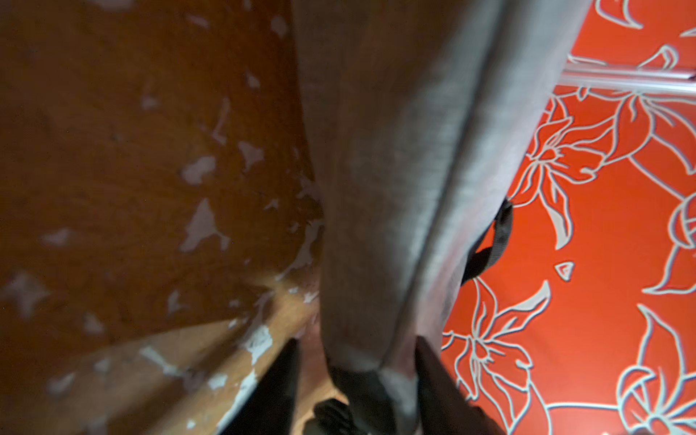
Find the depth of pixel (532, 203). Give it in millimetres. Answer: Approx. 596 millimetres.
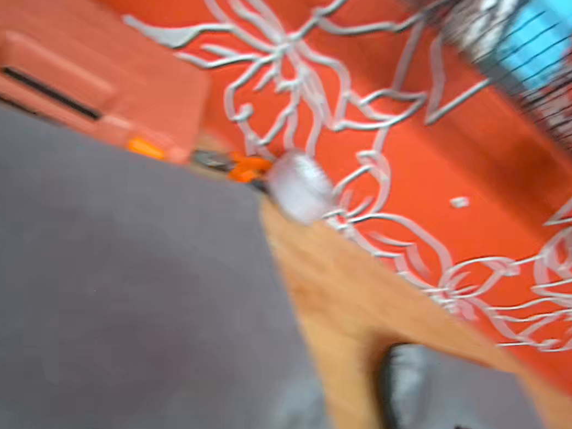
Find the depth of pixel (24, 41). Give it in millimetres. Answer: Approx. 345 millimetres.
